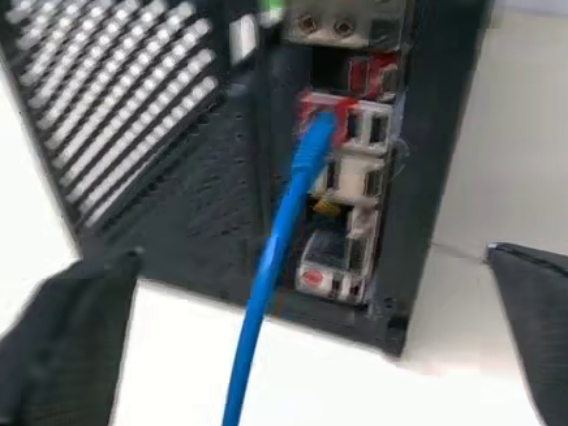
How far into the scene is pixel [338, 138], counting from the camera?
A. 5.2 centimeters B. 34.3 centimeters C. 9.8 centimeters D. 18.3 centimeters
D.
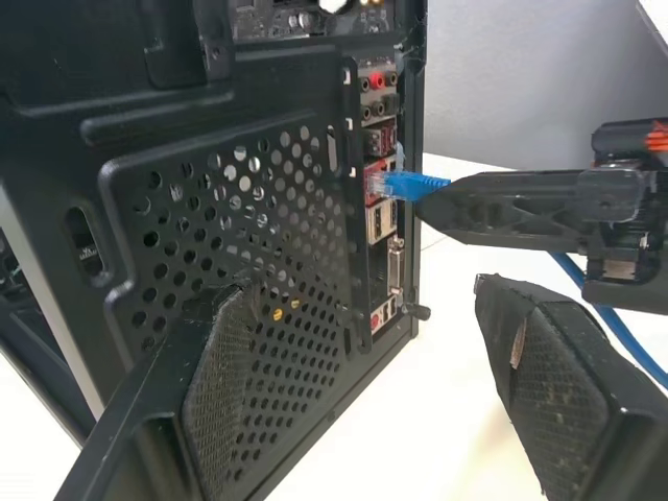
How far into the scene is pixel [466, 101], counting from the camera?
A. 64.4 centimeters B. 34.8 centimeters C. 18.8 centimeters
A.
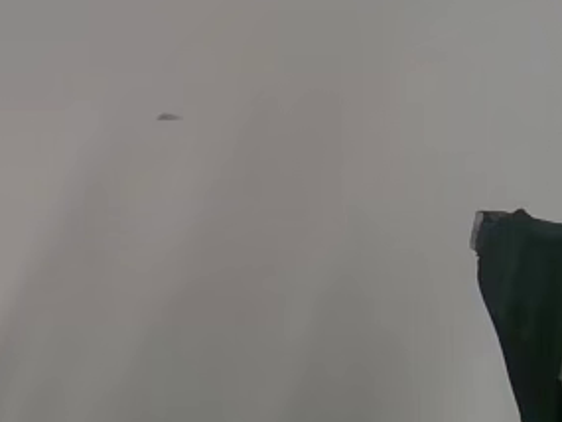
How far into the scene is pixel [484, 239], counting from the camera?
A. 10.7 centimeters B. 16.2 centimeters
A.
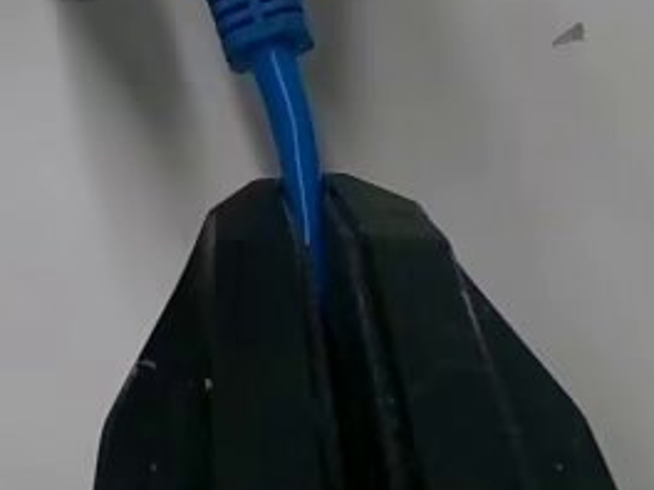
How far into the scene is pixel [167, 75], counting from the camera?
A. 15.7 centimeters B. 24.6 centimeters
A.
